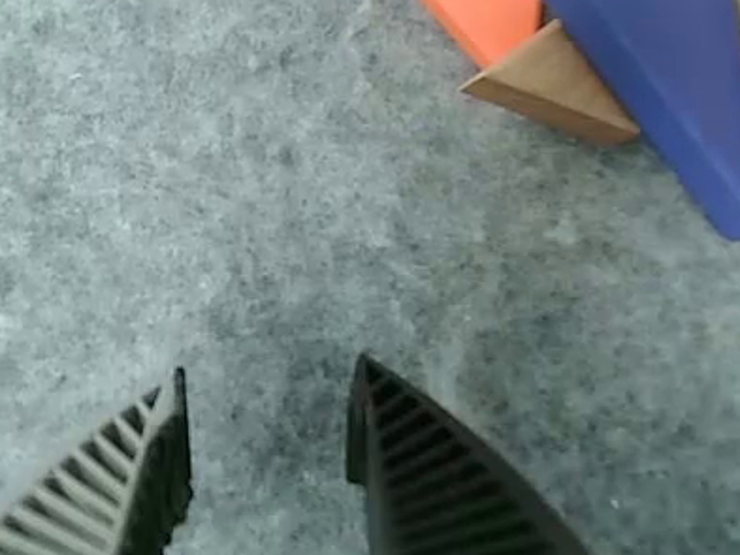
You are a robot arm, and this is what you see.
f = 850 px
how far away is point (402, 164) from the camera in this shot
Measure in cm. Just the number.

15.8

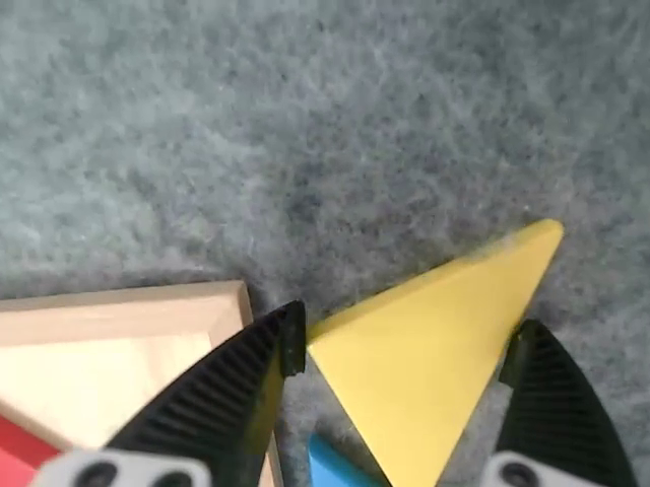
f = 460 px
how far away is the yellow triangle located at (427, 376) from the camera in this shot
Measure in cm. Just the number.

12.5

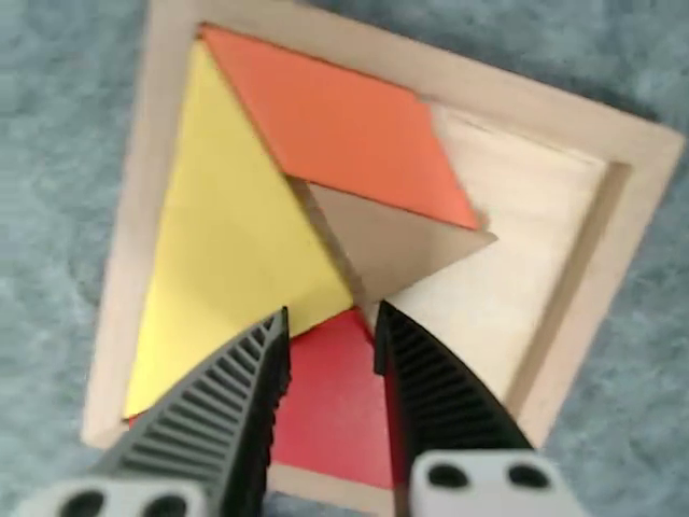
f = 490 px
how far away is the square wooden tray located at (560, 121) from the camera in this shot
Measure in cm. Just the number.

10.6

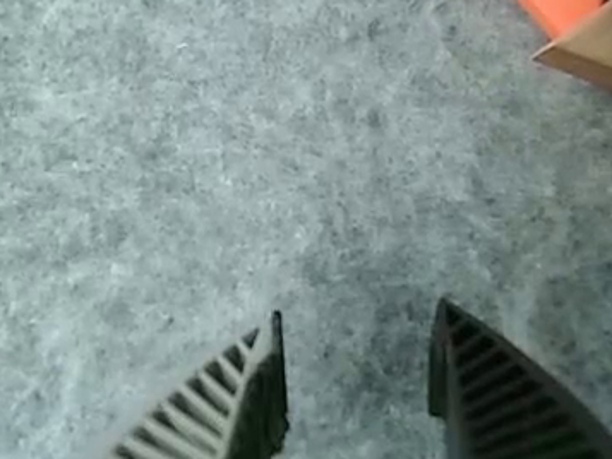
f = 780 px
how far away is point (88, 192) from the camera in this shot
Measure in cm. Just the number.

16.1

